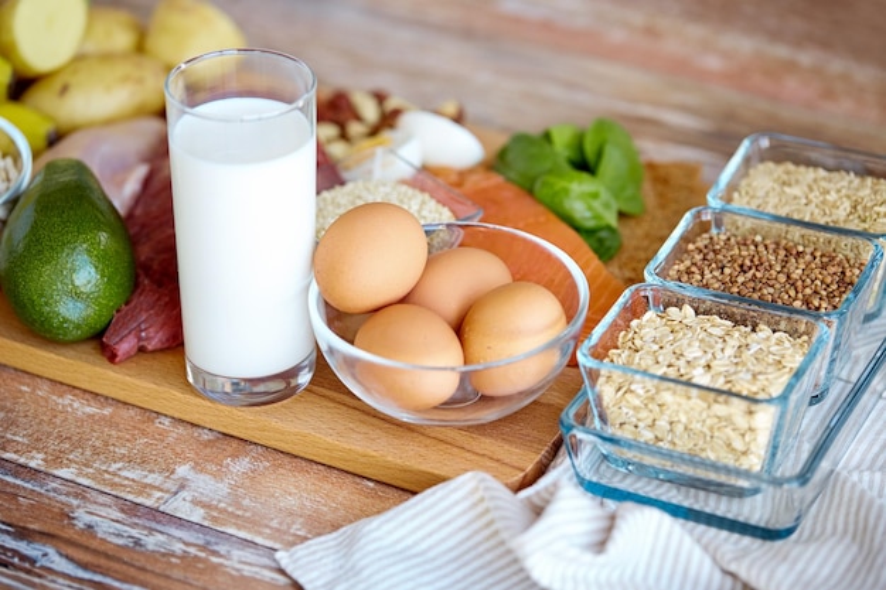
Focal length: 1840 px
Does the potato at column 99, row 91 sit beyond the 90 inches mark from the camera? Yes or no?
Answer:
No
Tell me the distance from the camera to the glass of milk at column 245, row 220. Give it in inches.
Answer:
Around 31.4 inches
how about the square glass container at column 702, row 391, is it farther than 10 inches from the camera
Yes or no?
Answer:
Yes
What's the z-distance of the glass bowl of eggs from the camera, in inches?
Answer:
Around 32.5 inches
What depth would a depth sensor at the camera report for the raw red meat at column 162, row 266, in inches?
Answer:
Around 36.2 inches
